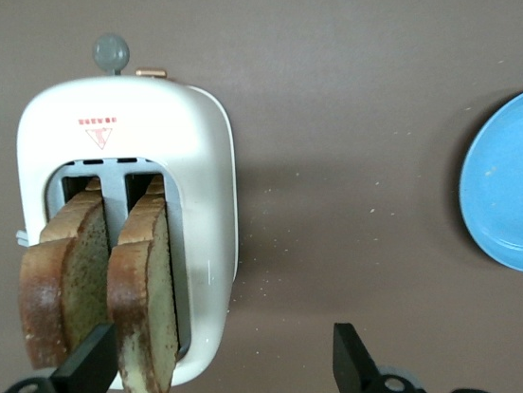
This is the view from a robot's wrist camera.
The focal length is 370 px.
delta to the slice at <63, 269> (gripper frame): 82 mm to the left, 22 mm up, 19 mm forward
the blue plate at <504, 190> in-plane gripper correction: 278 mm to the right, 45 mm up
